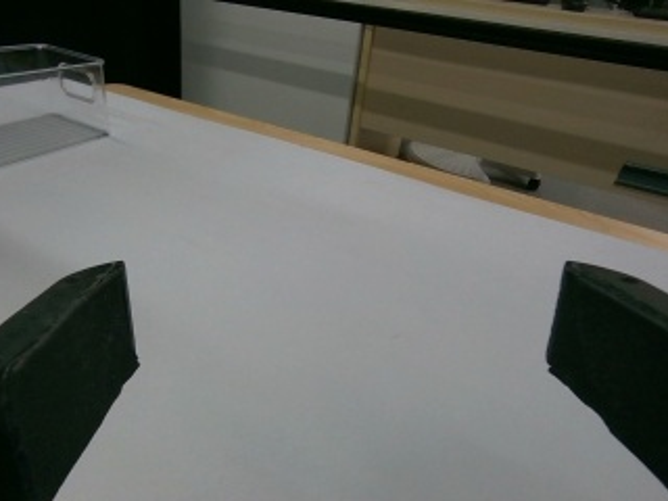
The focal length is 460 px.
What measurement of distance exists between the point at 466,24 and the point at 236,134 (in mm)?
761

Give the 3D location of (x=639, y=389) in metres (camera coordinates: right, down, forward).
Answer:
(0.050, 0.023, 0.078)

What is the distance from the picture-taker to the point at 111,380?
80mm

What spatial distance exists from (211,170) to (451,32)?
848 mm

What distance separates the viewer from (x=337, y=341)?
9.58 inches

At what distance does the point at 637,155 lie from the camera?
4.187 ft

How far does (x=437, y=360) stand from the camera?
24.2 centimetres

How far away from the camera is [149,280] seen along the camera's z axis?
0.866 feet

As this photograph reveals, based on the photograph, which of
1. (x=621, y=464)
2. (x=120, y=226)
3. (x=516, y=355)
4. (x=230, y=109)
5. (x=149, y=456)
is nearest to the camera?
(x=149, y=456)

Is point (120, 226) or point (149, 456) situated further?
point (120, 226)

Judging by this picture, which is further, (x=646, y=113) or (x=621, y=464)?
(x=646, y=113)

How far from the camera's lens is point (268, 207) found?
0.362 m

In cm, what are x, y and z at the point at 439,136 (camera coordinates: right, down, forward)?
(33.6, -36.6, 148.7)

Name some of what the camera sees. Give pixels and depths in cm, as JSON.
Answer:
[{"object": "bare table", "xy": [328, 314], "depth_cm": 26.1}]

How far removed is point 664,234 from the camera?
0.460 metres

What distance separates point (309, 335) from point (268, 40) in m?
1.531

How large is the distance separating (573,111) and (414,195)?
110.3 cm

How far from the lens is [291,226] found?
341 mm
